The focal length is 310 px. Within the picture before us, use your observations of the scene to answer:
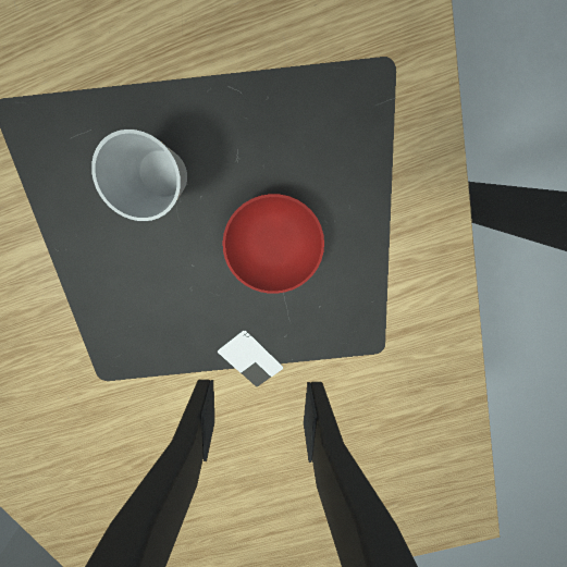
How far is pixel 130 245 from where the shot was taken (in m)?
0.383

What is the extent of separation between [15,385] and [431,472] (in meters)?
0.696

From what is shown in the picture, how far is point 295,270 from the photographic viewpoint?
39.1 cm

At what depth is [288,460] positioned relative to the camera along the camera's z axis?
0.533 m

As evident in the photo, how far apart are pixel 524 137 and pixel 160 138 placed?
1.194 m

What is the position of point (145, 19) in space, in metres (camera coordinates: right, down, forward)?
(-0.135, -0.257, 0.305)

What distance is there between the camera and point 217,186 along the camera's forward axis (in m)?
0.363

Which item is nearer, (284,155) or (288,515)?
(284,155)

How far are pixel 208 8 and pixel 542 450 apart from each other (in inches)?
85.58

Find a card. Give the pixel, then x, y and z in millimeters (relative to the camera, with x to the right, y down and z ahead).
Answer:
(250, 358), at (-48, 109, 451)

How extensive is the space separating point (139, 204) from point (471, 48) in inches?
44.00

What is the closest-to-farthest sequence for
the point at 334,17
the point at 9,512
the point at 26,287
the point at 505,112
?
the point at 334,17, the point at 26,287, the point at 9,512, the point at 505,112

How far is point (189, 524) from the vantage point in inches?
22.92

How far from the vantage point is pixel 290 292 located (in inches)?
16.41

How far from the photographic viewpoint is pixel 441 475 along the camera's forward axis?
0.564 m

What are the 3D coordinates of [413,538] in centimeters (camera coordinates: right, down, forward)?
(26.1, 51.5, 63.0)

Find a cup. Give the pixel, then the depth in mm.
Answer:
(137,174), 345 mm

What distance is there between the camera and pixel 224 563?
0.632 metres

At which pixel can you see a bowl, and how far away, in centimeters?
(273, 244), 38.8 centimeters

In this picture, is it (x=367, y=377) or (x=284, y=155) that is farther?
(x=367, y=377)
